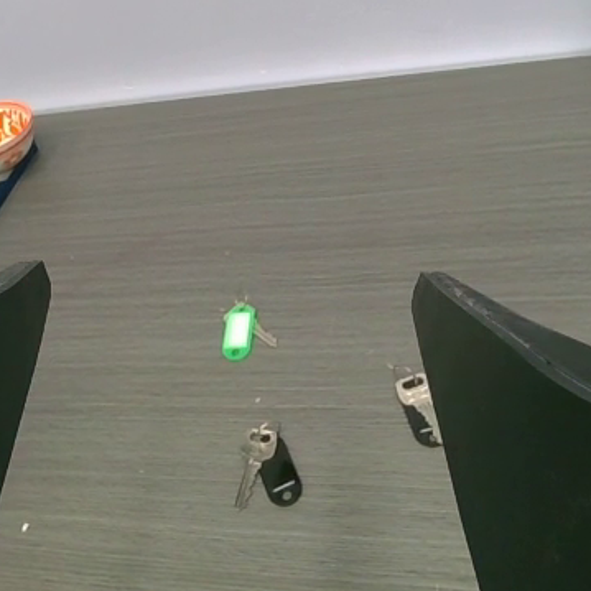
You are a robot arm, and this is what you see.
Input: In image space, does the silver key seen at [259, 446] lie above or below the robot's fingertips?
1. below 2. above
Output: 1
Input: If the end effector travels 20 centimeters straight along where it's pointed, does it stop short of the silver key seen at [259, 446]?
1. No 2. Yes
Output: 1
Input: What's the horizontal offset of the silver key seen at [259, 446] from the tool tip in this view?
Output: 1.6 centimeters to the right.
